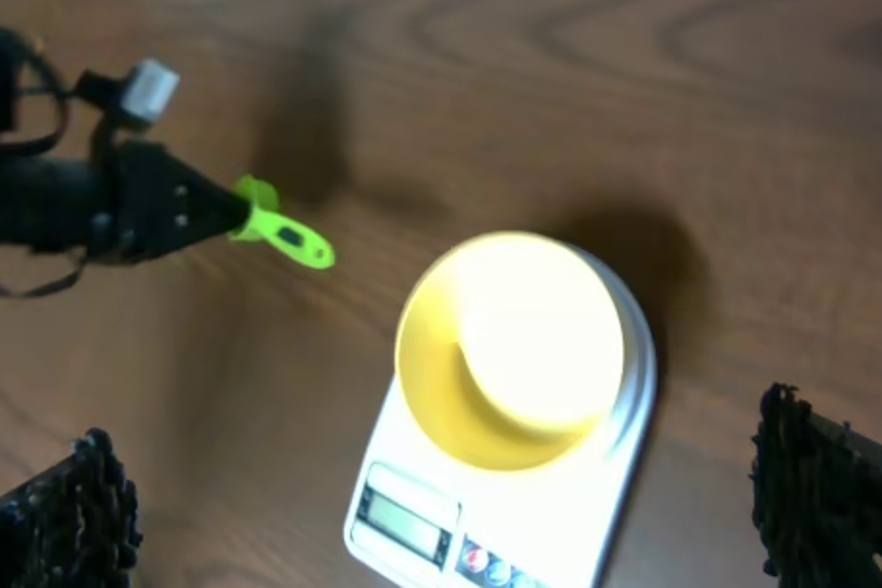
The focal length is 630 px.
1. In the eye-in-hand camera, how far vertically is the white scale at (x=476, y=536) from the gripper's approach line? Answer in a sentence.
The white scale at (x=476, y=536) is 22.1 cm down.
2. How far back from the lens is the white scale at (x=476, y=536)? Tell me briefly.
Roughly 35.3 cm.
3. In the left-right direction, how far is the white scale at (x=476, y=536) from the fingers? Tell me briefly.
Approximately 3.0 cm right.
